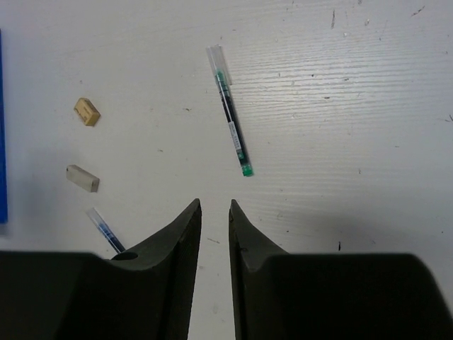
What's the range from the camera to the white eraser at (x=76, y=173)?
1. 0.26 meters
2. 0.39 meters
2. 0.39 meters
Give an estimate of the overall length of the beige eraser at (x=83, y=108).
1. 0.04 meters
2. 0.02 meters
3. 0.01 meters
1. 0.04 meters
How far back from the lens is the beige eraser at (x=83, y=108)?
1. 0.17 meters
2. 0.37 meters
2. 0.37 meters
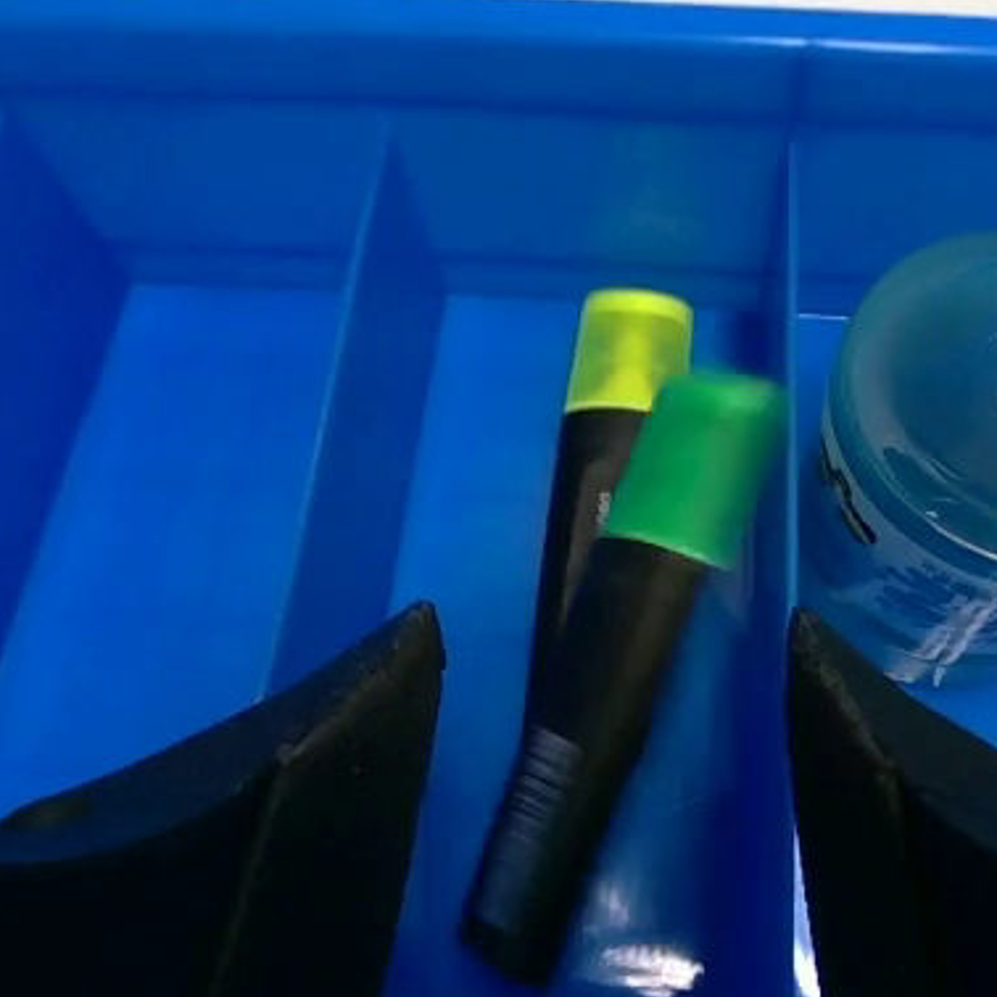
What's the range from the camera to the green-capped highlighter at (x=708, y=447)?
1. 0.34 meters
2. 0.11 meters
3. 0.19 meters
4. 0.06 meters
3. 0.19 meters
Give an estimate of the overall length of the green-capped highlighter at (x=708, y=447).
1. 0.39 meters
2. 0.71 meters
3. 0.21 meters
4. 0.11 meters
4. 0.11 meters
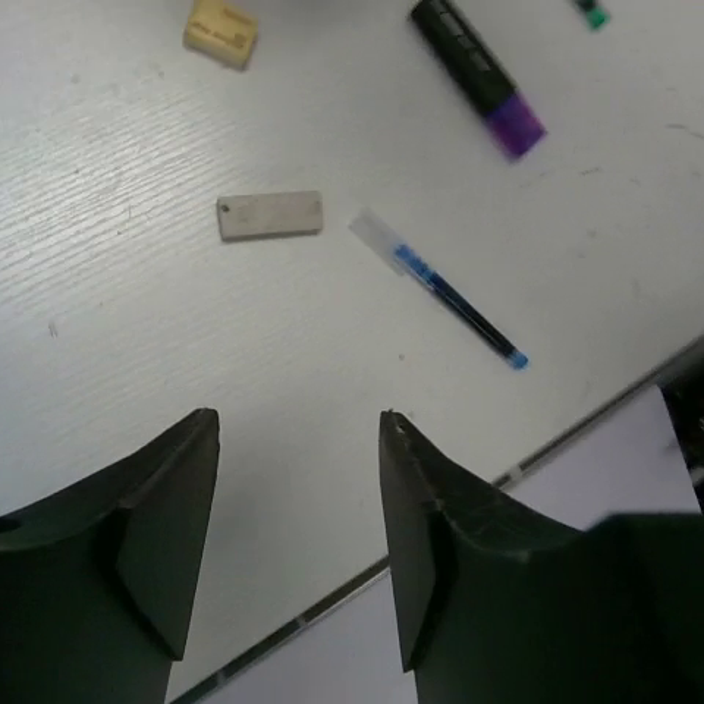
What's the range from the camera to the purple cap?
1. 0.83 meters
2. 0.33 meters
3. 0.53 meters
2. 0.33 meters
